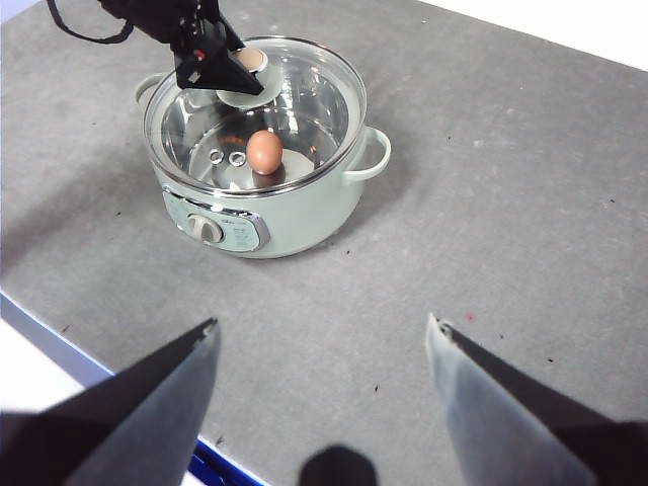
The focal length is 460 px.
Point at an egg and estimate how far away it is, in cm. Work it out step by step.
Position in the image: (265, 152)
Endpoints: (264, 130), (264, 175)
Size in pixels = 175 − 130 = 45 px
True size ≈ 5.2 cm
Depth = focal length × true size ÷ size in pixels = 460 × 5.2 ÷ 45 = 53.2 cm
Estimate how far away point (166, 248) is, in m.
0.556
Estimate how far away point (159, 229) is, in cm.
57.1
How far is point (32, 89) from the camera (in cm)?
70.6
